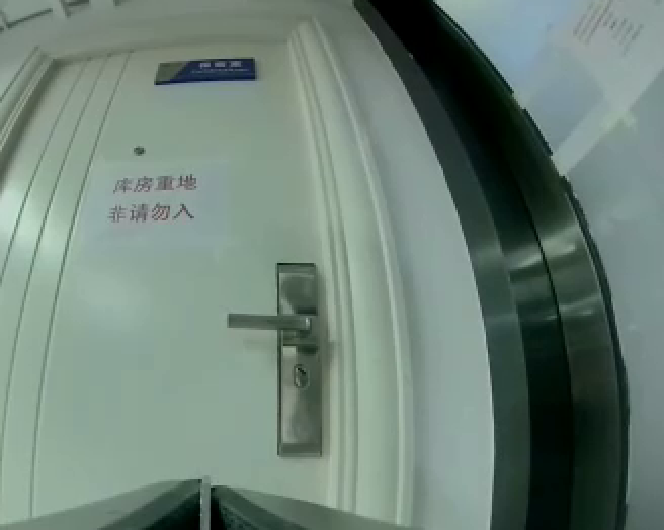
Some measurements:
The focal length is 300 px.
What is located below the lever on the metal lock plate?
A keyhole is located below the lever on the metal lock plate.
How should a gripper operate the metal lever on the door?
It should hold the lever near its free end and press it downward gently without forcing it.
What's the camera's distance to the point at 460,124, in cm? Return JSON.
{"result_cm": 79.5}
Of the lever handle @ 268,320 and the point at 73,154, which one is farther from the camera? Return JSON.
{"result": "point at 73,154"}
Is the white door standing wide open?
No, the white door appears to be closed.
